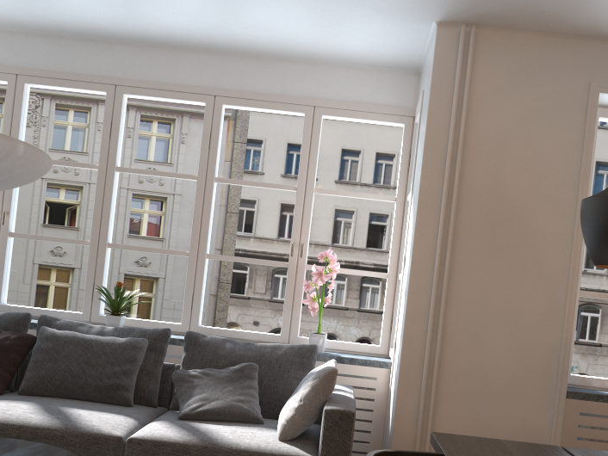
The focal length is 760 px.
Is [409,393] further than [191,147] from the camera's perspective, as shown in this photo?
No

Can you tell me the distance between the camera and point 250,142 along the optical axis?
203 feet

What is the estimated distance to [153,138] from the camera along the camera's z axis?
6204 centimetres

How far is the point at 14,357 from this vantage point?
14.7 ft

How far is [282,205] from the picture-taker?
6083 cm

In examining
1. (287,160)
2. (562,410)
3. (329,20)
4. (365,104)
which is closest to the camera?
(562,410)

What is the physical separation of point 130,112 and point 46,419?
60.8 m

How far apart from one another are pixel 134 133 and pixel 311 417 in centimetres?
6051

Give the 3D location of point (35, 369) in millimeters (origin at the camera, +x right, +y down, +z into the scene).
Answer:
(-1543, 818, 4404)

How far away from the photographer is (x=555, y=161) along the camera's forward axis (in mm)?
4258

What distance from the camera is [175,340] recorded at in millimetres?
4924

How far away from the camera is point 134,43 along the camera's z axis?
5435 mm

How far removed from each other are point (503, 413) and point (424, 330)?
64 cm

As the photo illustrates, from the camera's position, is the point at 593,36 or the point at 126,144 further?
the point at 126,144

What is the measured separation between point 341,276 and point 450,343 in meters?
54.9

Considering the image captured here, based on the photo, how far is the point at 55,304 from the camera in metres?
61.2

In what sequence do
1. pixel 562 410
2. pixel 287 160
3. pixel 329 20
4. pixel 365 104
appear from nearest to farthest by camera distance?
pixel 562 410
pixel 329 20
pixel 365 104
pixel 287 160

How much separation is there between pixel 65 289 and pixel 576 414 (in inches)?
2397

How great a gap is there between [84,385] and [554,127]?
304 cm

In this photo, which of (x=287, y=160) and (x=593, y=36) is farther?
(x=287, y=160)

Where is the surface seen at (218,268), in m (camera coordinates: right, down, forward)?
(-6.70, 3.17, 60.01)

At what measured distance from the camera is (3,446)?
299 centimetres

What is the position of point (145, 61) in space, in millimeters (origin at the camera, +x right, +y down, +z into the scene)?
(-1091, -1140, 5423)
